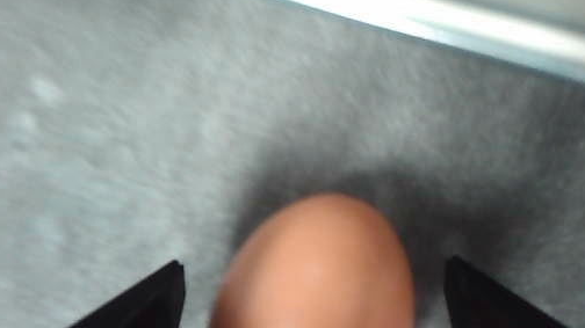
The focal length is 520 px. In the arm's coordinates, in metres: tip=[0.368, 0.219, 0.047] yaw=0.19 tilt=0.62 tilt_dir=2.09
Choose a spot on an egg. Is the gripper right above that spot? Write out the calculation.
Egg: pixel (315, 314)
Spot straight below the gripper: (317, 275)
Error right in the picture: about 0.004 m
Error up in the picture: about -0.007 m
Picture right, in the arm's axes = (cos(yaw), sin(yaw)) = (cos(0.19), sin(0.19)) = (0.982, 0.189)
Picture up, in the arm's axes = (-sin(yaw), cos(yaw)) = (-0.189, 0.982)
Move = error right * picture right + error up * picture up = 0.004 * (0.982, 0.189) + (-0.007) * (-0.189, 0.982) = (0.005, -0.006) m
Goal = tip + move = (0.368, 0.219) + (0.005, -0.006) = (0.373, 0.213) m
Distance to move = sqrt(0.005^2 + (-0.006)^2) = 0.008 m
Lined up (within 0.02 m)? 0.008 < 0.02, so yes
